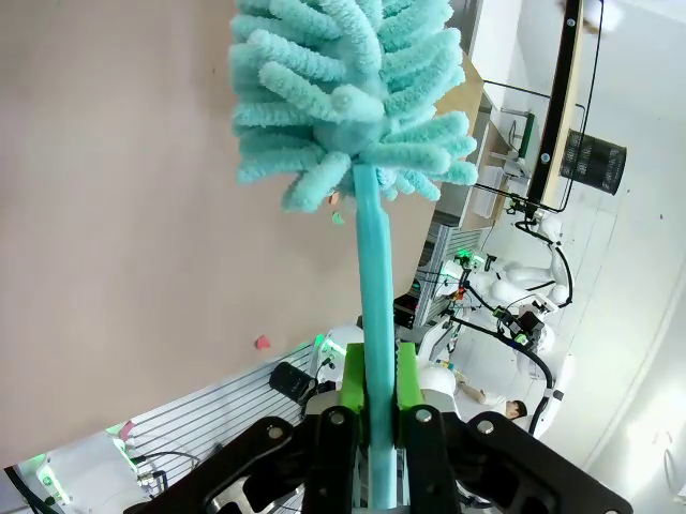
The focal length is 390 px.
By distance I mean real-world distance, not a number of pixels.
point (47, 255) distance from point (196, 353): 26.6 cm
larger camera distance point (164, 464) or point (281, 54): Point (164, 464)
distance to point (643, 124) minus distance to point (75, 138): 229.8 cm
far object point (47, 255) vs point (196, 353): Point (196, 353)
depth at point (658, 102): 239.5 cm
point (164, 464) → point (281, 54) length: 86.0 cm
